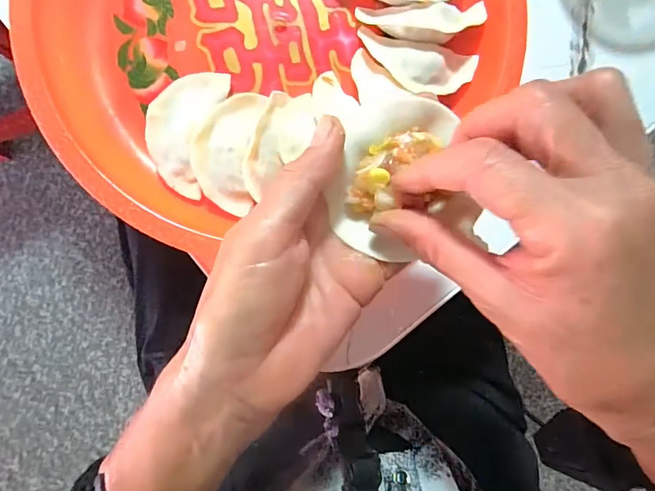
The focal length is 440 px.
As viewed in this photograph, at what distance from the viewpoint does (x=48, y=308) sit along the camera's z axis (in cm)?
96.0

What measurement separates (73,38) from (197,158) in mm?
108

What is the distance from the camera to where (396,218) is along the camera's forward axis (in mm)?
184

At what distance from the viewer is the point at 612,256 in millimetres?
132

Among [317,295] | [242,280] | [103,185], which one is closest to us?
[242,280]

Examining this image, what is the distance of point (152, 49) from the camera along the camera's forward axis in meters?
0.285

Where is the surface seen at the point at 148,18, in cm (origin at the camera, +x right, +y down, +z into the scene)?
(-11.4, -14.5, 28.5)

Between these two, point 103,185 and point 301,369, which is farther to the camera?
point 103,185

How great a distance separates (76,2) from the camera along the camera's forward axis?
27.4cm

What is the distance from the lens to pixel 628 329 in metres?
0.145

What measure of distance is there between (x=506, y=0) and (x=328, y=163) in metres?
0.183

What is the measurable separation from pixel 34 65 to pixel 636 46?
38.6 cm

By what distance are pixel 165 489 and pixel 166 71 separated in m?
0.237

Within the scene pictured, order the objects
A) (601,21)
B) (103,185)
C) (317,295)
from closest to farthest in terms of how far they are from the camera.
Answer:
(317,295), (103,185), (601,21)

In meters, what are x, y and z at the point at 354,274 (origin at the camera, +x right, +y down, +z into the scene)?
(0.013, 0.013, 0.202)

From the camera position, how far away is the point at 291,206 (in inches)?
7.09

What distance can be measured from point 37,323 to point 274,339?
971 mm

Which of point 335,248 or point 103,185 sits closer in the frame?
point 335,248

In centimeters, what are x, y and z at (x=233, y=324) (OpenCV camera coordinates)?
(-3.6, 3.0, 17.4)

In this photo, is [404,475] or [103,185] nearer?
[103,185]

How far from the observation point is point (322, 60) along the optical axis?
11.31 inches

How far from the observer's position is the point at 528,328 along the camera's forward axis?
6.30 inches

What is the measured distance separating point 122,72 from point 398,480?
1.065 feet
